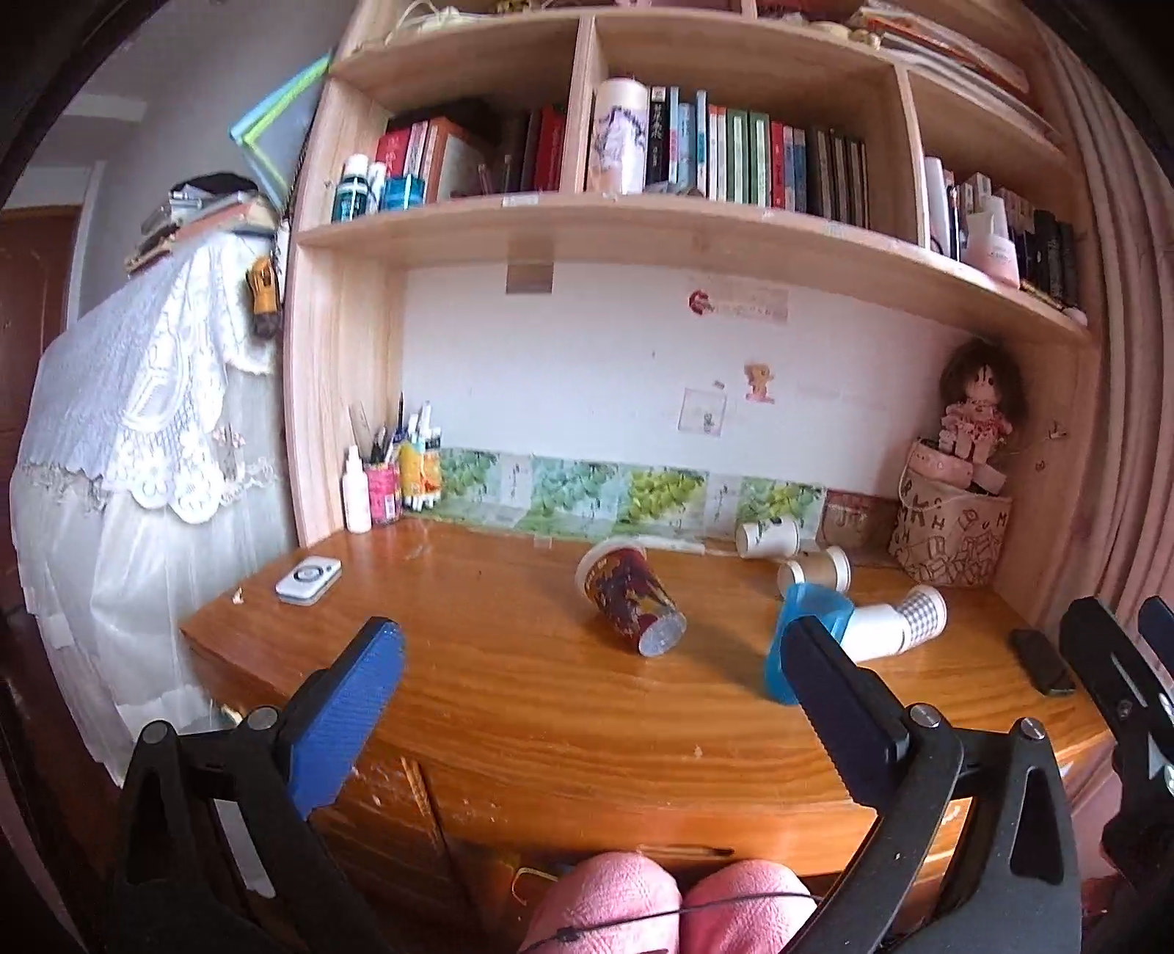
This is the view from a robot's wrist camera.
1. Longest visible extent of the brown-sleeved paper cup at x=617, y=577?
13.4 cm
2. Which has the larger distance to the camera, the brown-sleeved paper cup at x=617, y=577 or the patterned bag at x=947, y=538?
The patterned bag
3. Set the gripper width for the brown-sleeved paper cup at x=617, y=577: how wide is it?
6.4 cm
